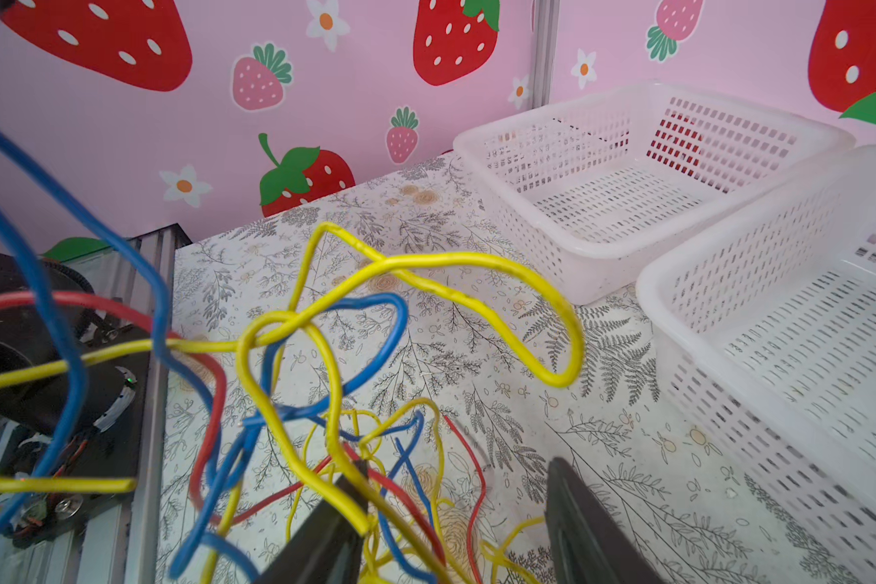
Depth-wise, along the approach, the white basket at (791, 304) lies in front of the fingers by 217 millimeters.
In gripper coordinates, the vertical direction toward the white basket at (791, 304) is down.
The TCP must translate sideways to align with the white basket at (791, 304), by 329 millimeters to the right.
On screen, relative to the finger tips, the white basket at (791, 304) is higher.
